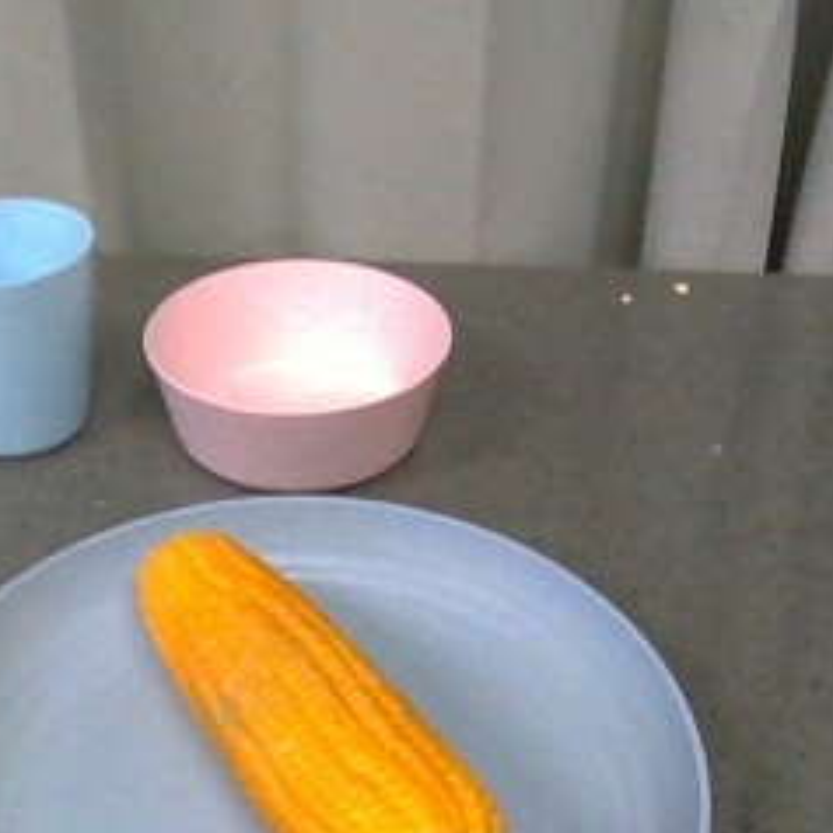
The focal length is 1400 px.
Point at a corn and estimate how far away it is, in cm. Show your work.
Pixel: (320, 736)
Edges: (246, 792), (389, 685)
Size in pixels = √((389 − 246)² + (792 − 685)²) = 179 px
True size ≈ 4.7 cm
Depth = focal length × true size / size in pixels = 1400 × 4.7 / 179 = 36.8 cm
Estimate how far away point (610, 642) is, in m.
0.424
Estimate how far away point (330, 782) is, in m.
0.350
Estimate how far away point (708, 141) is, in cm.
65.5
